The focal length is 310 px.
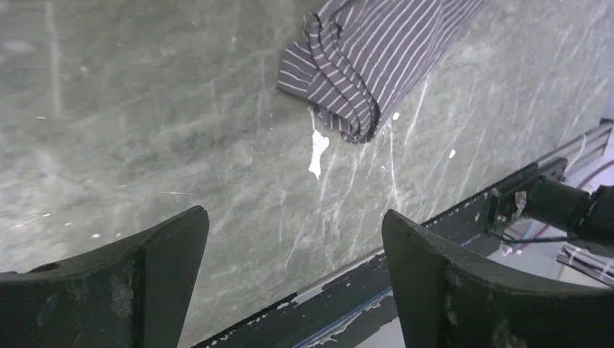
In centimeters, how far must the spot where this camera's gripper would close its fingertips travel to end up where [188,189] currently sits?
8.2

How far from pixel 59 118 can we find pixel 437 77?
280 mm

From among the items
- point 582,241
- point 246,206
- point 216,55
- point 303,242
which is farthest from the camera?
point 582,241

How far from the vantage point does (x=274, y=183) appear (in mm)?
227

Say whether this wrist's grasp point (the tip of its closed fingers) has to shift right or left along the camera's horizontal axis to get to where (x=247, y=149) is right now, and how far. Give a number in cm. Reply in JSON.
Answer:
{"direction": "left", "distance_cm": 3.2}

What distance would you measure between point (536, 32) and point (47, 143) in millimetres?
451

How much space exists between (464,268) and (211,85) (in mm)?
159

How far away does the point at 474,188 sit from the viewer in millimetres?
387

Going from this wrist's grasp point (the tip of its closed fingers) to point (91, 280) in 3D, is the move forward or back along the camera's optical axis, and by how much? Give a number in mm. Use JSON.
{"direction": "back", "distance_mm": 80}

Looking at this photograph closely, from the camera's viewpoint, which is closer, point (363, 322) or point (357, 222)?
point (357, 222)

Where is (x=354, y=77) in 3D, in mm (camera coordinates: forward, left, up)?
(231, -36, 73)

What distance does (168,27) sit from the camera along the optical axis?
160mm

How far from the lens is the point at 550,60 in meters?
0.381

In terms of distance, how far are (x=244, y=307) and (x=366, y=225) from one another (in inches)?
5.18

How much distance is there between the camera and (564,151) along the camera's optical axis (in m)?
0.508

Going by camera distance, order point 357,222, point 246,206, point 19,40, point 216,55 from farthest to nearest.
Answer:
point 357,222, point 246,206, point 216,55, point 19,40

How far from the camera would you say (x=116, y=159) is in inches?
6.61

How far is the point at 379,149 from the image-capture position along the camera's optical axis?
273 mm

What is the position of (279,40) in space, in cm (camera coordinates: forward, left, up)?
(19.3, 1.6, 8.4)

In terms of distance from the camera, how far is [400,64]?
9.84 inches

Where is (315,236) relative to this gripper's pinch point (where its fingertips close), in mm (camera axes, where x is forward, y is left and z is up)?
(119, -14, -34)

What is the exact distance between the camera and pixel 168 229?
0.109 m

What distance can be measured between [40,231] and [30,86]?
7.3cm

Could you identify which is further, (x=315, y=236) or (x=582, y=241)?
(x=582, y=241)

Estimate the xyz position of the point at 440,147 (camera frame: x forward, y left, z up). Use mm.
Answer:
(321, -138, 29)

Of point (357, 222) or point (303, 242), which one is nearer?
point (303, 242)

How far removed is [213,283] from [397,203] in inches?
7.42
